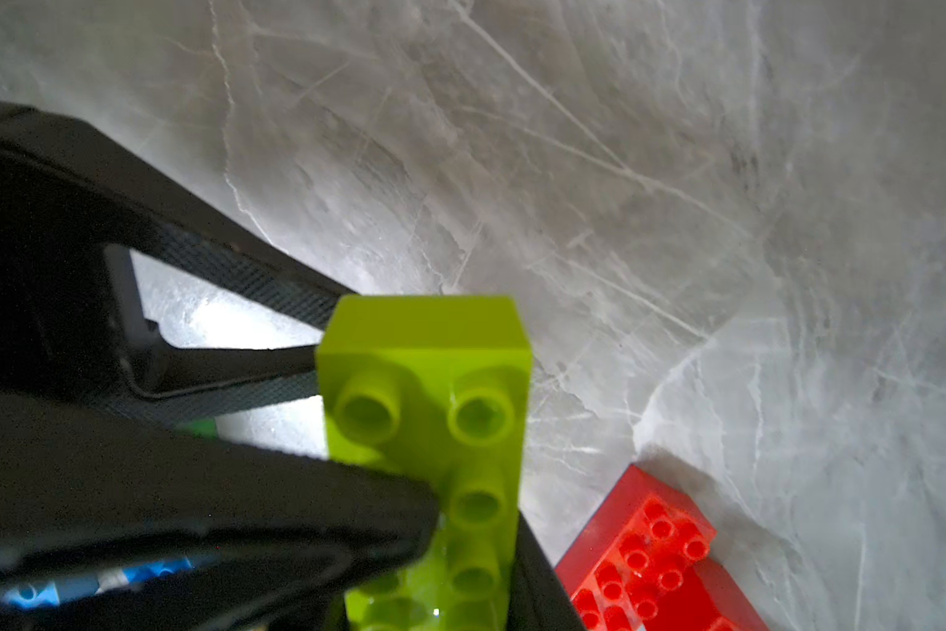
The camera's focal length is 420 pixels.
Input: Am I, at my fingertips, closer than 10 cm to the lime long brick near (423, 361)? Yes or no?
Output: yes
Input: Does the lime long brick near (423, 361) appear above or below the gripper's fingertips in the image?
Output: above
